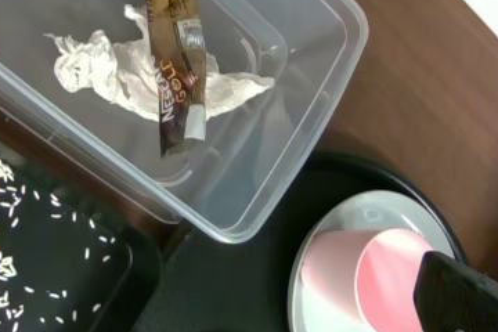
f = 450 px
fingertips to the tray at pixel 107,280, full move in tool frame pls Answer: left by 67 mm, down by 168 mm, forward by 163 mm
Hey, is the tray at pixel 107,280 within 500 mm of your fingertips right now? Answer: yes
